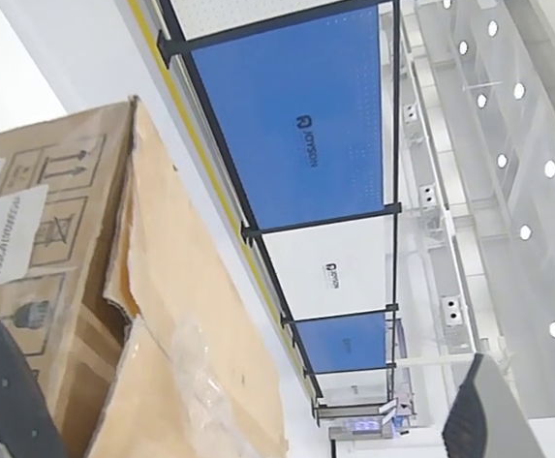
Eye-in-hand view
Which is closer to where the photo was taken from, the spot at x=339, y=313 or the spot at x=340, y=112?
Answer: The spot at x=340, y=112 is closer to the camera.
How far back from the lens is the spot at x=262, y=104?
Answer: 2.75 meters from the camera.
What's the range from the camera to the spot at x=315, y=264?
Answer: 3.81 meters.
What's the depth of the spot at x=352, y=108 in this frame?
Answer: Roughly 2.79 meters from the viewpoint.
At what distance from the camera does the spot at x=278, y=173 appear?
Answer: Roughly 3.14 meters.
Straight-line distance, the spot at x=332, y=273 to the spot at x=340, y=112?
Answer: approx 1.48 meters
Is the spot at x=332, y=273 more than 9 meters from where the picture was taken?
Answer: no
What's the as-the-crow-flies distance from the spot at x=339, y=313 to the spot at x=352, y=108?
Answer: It comes to 2.15 meters.
